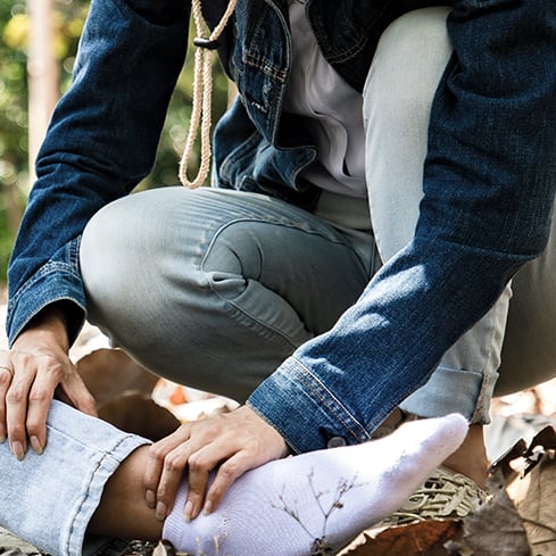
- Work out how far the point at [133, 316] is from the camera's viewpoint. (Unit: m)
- around 1.52 m
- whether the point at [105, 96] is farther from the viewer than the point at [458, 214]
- yes
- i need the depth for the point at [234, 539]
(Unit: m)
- around 1.24 m
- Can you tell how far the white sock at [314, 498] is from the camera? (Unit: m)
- around 1.23 m
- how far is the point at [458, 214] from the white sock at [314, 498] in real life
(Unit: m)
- around 0.22 m
